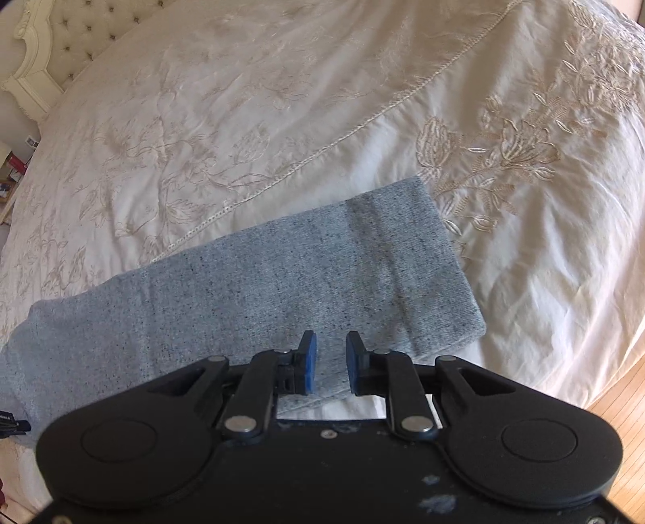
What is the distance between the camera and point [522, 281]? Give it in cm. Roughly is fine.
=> About 19 centimeters
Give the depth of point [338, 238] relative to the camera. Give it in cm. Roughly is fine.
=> About 24 centimeters
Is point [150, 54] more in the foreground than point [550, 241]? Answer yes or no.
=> No
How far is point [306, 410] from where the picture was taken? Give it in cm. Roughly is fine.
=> About 18 centimeters
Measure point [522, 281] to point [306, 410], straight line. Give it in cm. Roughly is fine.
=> About 18 centimeters
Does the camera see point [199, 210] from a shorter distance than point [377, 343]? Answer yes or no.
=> No
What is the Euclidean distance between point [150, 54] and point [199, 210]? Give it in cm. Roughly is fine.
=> About 93 centimeters
